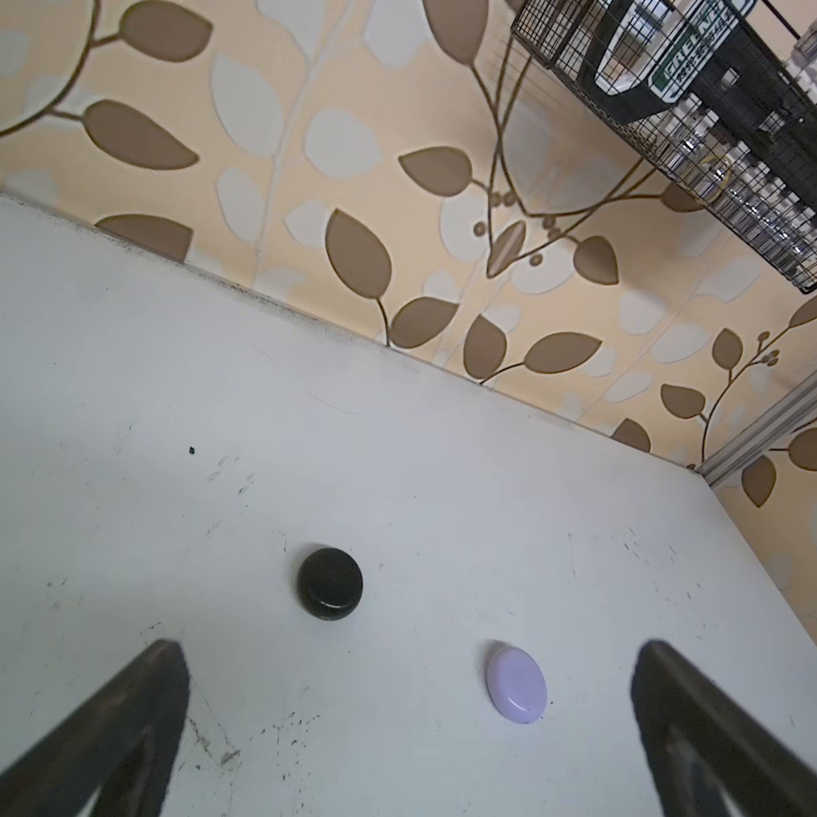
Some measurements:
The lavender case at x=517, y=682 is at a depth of 34.7 cm.
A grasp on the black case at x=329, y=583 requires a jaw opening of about 4.9 cm.
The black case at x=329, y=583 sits 32.9 cm from the camera.
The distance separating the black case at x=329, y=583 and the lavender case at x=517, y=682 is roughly 16.0 cm.
